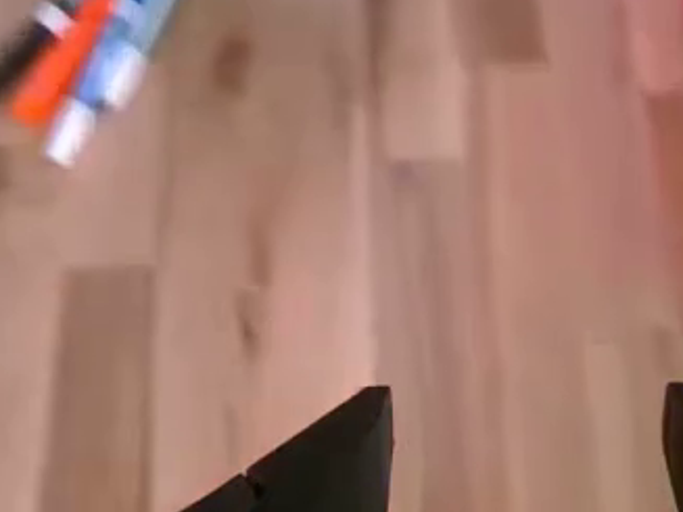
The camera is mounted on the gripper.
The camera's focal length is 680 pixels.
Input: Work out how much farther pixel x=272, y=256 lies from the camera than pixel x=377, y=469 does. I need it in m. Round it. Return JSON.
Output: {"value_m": 0.21}
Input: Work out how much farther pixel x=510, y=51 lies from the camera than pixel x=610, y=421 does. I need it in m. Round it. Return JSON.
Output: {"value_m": 0.07}
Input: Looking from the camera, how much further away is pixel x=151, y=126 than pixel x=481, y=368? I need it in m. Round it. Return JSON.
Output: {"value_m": 0.07}
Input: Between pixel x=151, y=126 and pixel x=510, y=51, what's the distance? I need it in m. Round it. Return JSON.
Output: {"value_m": 0.17}
